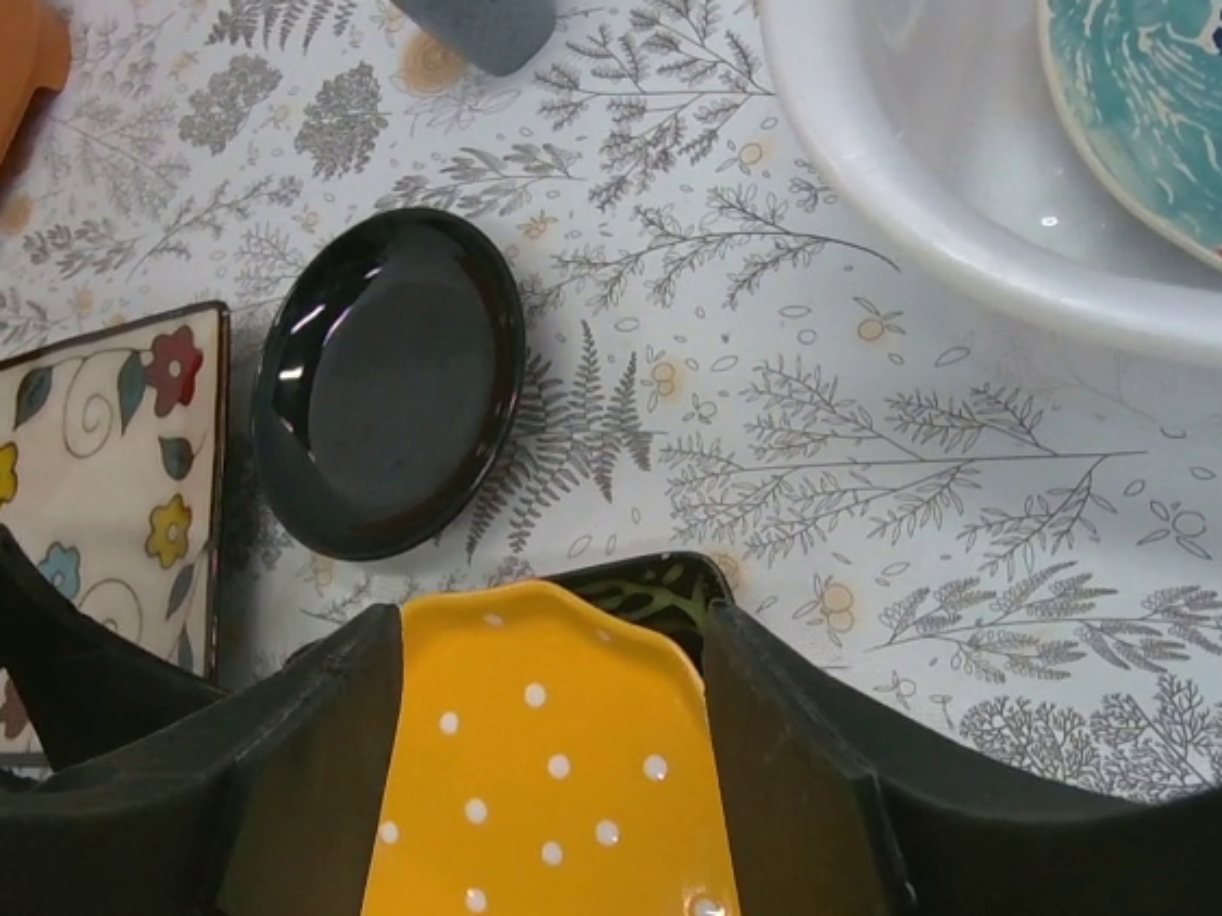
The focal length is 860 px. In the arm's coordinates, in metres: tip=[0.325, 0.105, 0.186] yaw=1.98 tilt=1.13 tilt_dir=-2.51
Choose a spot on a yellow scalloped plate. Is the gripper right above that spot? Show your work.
Yellow scalloped plate: pixel (552, 882)
Going straight down, the gripper lands at: (765, 658)
Offset right in the image: about -0.066 m
Offset up in the image: about -0.074 m
Image right, in the arm's axes = (cos(yaw), sin(yaw)) = (cos(1.98), sin(1.98)) = (-0.398, 0.917)
Image up, in the arm's axes = (-sin(yaw), cos(yaw)) = (-0.917, -0.398)
Move = offset right * image right + offset up * image up = -0.066 * (-0.398, 0.917) + (-0.074) * (-0.917, -0.398) = (0.094, -0.031) m
Goal = tip + move = (0.325, 0.105) + (0.094, -0.031) = (0.419, 0.074) m
Length of the move = sqrt(0.094^2 + (-0.031)^2) = 0.099 m
Lined up (within 0.02 m)? 0.099 >= 0.02, so no
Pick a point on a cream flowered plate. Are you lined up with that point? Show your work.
Cream flowered plate: pixel (85, 439)
Going straight down, the gripper lands at: (765, 658)
Offset right in the image: about -0.334 m
Offset up in the image: about 0.115 m
Image right, in the arm's axes = (cos(yaw), sin(yaw)) = (cos(1.98), sin(1.98)) = (-0.398, 0.917)
Image up, in the arm's axes = (-sin(yaw), cos(yaw)) = (-0.917, -0.398)
Move = offset right * image right + offset up * image up = -0.334 * (-0.398, 0.917) + 0.115 * (-0.917, -0.398) = (0.027, -0.352) m
Goal = tip + move = (0.325, 0.105) + (0.027, -0.352) = (0.352, -0.247) m
Length of the move = sqrt(0.027^2 + (-0.352)^2) = 0.353 m
Lined up (within 0.02 m)? 0.353 >= 0.02, so no
